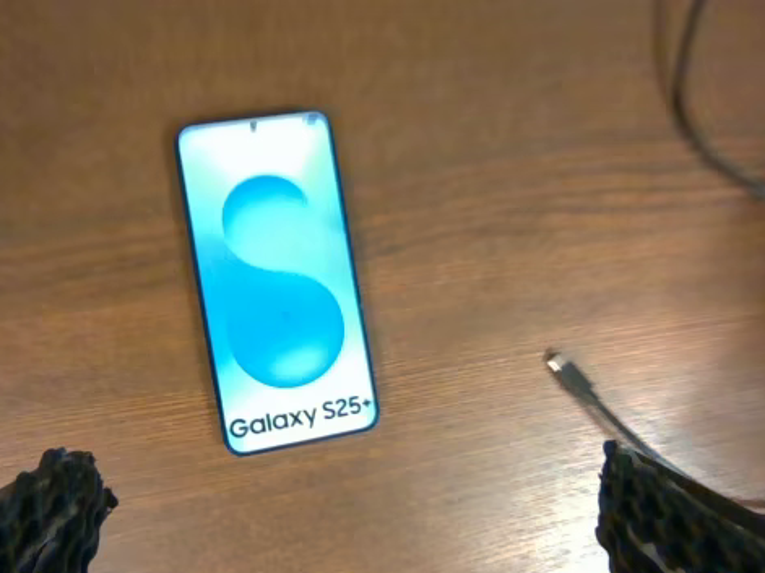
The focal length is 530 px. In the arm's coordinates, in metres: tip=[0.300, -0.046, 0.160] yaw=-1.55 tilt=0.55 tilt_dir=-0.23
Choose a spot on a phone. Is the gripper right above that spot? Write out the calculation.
Phone: pixel (286, 340)
Where the gripper would land: (302, 388)
Offset right in the image ≈ -0.008 m
Offset up in the image ≈ 0.023 m
Image right, in the arm's axes = (cos(yaw), sin(yaw)) = (cos(-1.55), sin(-1.55)) = (0.021, -1.000)
Image up, in the arm's axes = (-sin(yaw), cos(yaw)) = (1.000, 0.021)
Move = offset right × image right + offset up × image up = -0.008 × (0.021, -1.000) + 0.023 × (1.000, 0.021) = (0.023, 0.008) m
New position = tip + move = (0.300, -0.046) + (0.023, 0.008) = (0.323, -0.038) m
Length of the move = √(0.023² + 0.008²) = 0.024 m
Lined up (within 0.02 m)? 0.024 ≥ 0.02, so no
